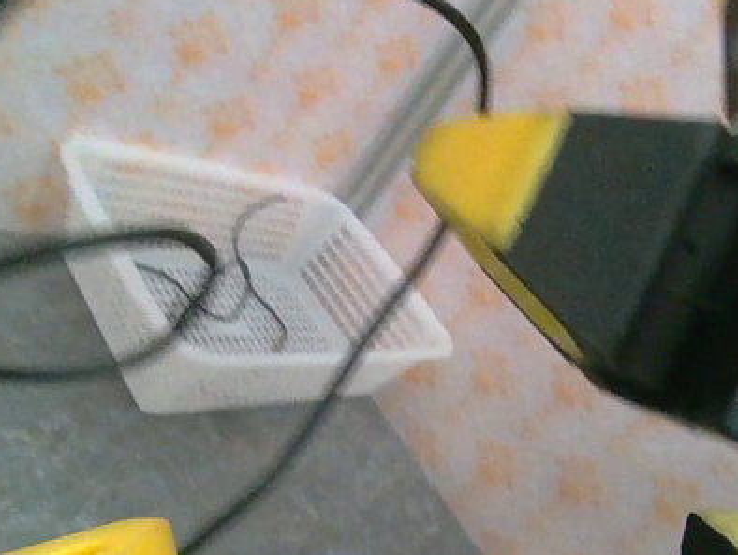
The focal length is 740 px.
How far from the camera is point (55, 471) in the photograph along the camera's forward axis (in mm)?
507

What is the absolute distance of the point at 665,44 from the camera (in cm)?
67.3

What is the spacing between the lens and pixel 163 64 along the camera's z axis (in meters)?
0.642

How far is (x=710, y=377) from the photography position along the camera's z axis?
14.6cm

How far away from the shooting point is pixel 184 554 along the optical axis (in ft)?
1.663

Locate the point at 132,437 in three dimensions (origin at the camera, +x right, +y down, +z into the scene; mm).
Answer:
(-178, 121, 568)

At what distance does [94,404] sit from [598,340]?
49.6 cm

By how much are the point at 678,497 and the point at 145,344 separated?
475mm

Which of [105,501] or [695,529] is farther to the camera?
[105,501]

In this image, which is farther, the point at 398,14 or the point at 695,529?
the point at 398,14

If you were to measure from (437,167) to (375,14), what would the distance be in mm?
598

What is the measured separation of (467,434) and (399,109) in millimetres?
368

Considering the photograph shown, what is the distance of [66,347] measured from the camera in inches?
23.58

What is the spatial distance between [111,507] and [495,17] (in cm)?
58.9

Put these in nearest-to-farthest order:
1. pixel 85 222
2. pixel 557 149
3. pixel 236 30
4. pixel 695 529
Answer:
1. pixel 695 529
2. pixel 557 149
3. pixel 85 222
4. pixel 236 30

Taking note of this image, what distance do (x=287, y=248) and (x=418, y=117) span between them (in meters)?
0.214

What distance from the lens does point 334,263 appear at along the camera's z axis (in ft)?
2.802

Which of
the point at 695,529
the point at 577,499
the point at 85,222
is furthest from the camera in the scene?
the point at 577,499

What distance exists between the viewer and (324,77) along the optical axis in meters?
0.752

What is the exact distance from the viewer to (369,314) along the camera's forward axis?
0.812 m

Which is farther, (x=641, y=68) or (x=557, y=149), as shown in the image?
(x=641, y=68)

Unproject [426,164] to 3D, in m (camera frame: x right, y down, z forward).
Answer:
(0.014, -0.027, 0.177)

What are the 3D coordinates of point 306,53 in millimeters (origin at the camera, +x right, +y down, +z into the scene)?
(-59, -216, 715)
